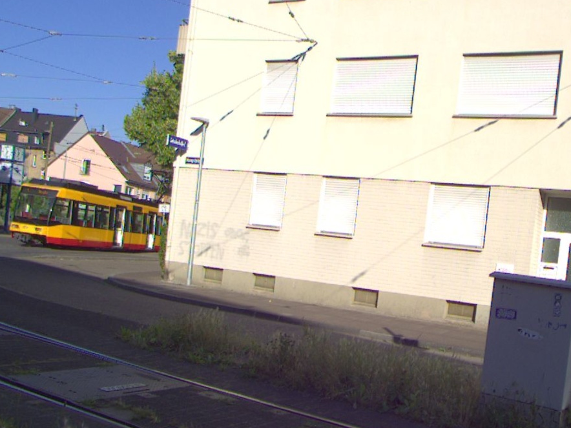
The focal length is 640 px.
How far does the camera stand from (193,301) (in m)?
15.8

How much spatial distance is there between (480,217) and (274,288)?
19.9 ft

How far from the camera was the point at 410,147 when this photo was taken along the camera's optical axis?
15557 mm

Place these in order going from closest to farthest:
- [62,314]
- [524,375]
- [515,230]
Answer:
1. [524,375]
2. [62,314]
3. [515,230]

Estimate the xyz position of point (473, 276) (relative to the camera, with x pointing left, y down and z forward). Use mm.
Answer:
(-4367, 1385, 14341)

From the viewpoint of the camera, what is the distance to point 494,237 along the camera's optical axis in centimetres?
1417

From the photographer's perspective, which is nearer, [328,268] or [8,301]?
[8,301]

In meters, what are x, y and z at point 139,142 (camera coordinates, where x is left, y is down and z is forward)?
(8.40, -3.99, 40.00)

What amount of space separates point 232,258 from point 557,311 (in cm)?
1336

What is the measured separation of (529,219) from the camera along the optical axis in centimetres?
1375

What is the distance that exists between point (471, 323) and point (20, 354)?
32.6 ft

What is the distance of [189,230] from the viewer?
19307 millimetres

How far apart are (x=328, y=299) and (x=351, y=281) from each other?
790 mm

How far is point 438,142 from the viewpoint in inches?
596

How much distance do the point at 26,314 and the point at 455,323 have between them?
8.95 m

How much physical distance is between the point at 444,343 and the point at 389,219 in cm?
432

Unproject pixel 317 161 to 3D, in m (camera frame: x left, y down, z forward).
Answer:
(-0.89, -1.31, 17.01)

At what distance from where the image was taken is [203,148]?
749 inches

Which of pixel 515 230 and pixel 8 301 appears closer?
pixel 8 301

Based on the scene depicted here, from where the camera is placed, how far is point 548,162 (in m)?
13.6

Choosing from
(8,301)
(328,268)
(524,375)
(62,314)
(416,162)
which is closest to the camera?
(524,375)

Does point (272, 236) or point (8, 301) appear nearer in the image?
point (8, 301)

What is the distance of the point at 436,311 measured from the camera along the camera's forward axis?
1475 centimetres
